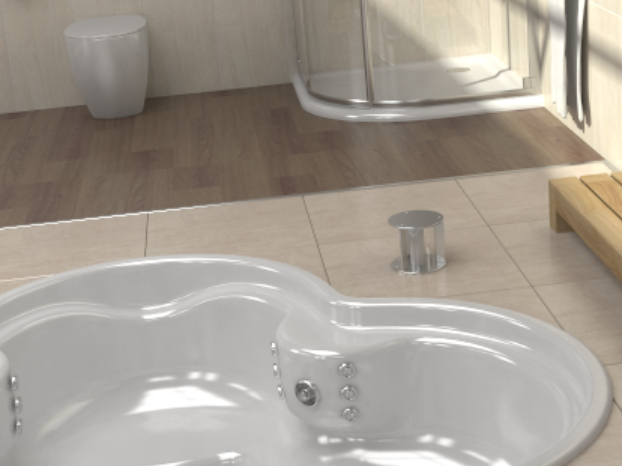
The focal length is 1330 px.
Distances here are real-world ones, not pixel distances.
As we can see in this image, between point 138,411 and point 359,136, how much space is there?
1605mm

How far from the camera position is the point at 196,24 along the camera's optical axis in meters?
5.80

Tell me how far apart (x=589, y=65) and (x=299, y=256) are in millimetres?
1338

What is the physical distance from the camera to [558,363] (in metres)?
3.04

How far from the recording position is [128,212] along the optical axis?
4295 millimetres

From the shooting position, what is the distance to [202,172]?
184 inches

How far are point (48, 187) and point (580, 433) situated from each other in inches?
101

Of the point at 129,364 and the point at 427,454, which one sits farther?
the point at 129,364

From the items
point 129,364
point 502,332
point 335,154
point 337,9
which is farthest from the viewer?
point 337,9

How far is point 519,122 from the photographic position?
494 cm

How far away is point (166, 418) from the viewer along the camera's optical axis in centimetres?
375

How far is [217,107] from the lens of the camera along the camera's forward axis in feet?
18.4

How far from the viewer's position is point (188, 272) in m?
3.78

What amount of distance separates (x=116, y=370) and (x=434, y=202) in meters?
1.11

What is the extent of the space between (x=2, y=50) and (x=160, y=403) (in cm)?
251

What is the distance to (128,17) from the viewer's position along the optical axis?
5.63 metres

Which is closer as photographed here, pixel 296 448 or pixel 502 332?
pixel 502 332

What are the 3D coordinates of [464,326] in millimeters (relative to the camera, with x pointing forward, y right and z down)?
(3267, 376, 229)

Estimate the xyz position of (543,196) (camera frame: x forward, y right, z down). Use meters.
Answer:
(4.09, 0.71, -0.11)

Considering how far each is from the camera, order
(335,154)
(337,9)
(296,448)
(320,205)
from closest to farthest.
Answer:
(296,448) → (320,205) → (335,154) → (337,9)

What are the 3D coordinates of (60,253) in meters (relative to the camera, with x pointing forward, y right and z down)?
(3.96, -0.75, 0.06)

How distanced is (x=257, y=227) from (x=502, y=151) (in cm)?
103

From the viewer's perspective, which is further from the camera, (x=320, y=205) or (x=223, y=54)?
(x=223, y=54)
